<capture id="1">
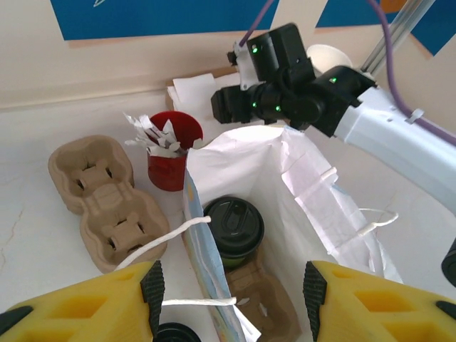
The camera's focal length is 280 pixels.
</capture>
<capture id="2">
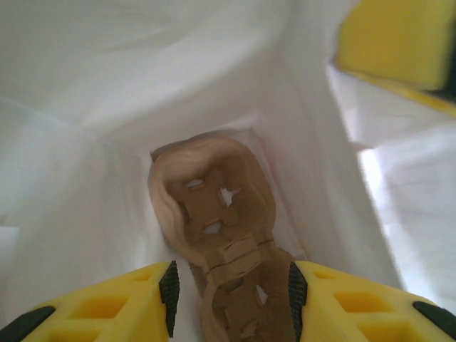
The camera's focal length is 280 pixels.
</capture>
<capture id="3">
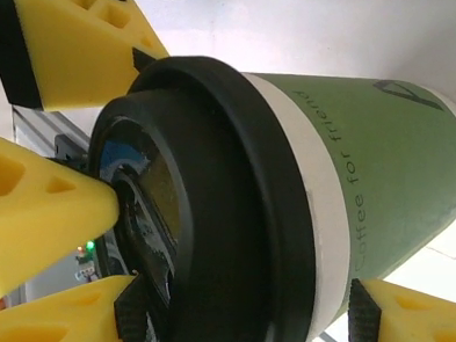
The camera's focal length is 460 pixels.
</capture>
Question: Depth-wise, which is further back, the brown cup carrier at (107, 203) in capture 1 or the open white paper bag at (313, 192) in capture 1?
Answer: the brown cup carrier

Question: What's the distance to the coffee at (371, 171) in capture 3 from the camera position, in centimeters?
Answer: roughly 10.9 centimetres

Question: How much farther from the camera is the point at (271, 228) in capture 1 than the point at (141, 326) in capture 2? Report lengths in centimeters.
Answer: 33.8 centimetres

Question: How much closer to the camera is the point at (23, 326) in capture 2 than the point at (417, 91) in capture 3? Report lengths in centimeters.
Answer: 9.6 centimetres

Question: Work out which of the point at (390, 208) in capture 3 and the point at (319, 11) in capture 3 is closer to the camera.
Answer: the point at (390, 208) in capture 3

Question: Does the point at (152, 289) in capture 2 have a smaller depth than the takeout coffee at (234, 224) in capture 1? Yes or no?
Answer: yes

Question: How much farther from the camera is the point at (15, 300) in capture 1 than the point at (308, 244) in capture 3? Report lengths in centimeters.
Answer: 29.9 centimetres

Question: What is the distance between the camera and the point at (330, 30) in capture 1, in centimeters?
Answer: roughly 69.3 centimetres

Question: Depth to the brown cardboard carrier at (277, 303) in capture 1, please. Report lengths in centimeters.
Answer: roughly 41.5 centimetres

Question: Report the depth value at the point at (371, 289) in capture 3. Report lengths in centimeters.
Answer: roughly 8.5 centimetres

